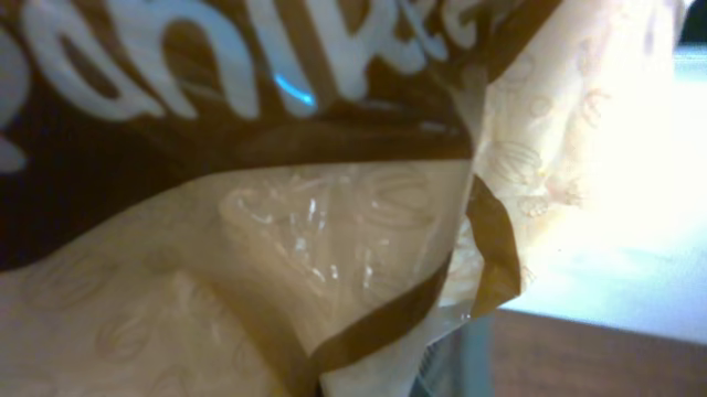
What's the extra depth of the point at 527,336 beyond the point at 677,258?
(A) 27.4 centimetres (B) 13.9 centimetres
(B) 13.9 centimetres
Any idea how far the point at 636,349 is from the point at 686,100?
(A) 39.3 centimetres (B) 61.3 centimetres
(A) 39.3 centimetres
The point at 686,100 and the point at 636,349: which of them is farther from the lens?
(A) the point at 686,100 (B) the point at 636,349
(B) the point at 636,349
